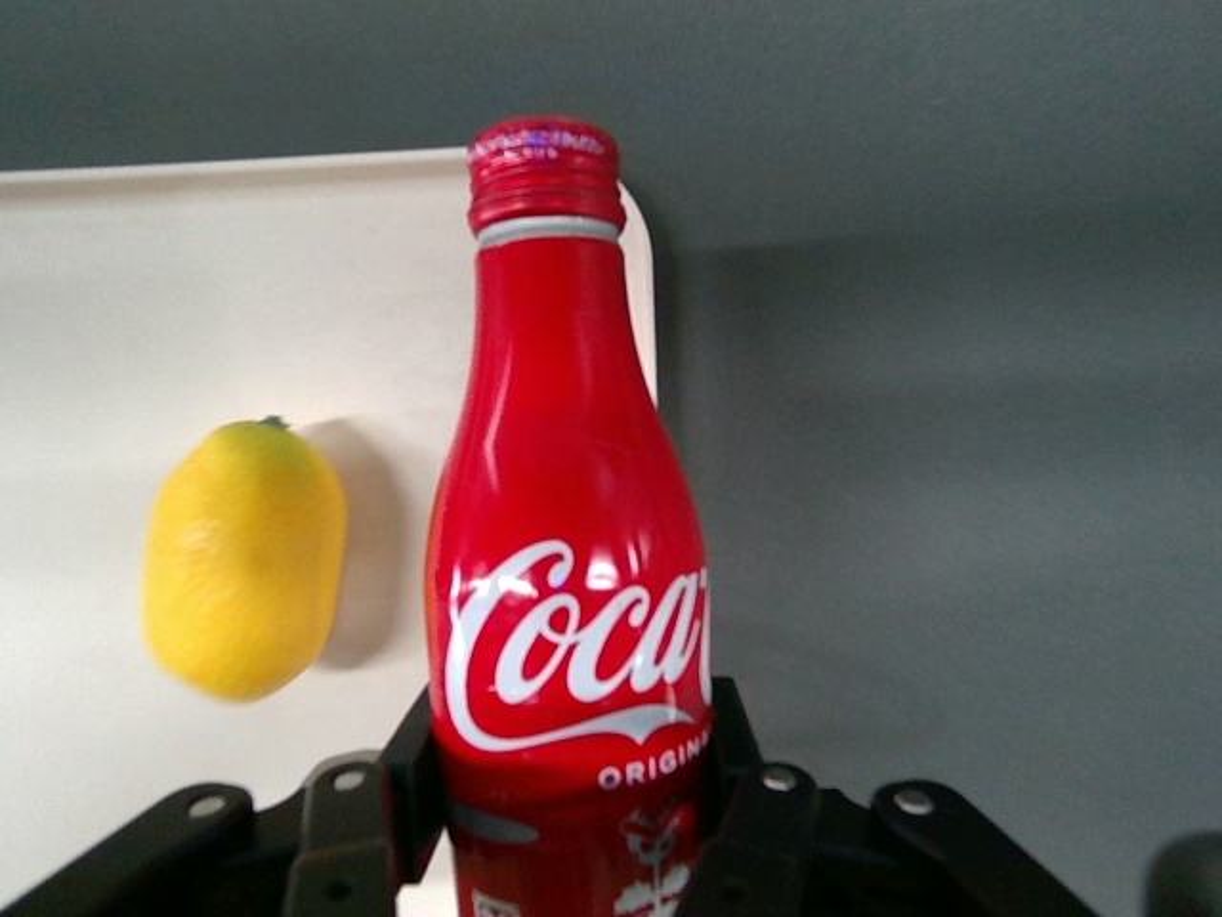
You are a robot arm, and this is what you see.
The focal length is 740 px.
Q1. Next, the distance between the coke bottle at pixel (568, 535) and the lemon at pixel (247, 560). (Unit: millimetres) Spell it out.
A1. one hundred twenty-four millimetres

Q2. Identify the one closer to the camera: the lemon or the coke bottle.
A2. the coke bottle

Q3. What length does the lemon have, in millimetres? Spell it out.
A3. seventy-eight millimetres

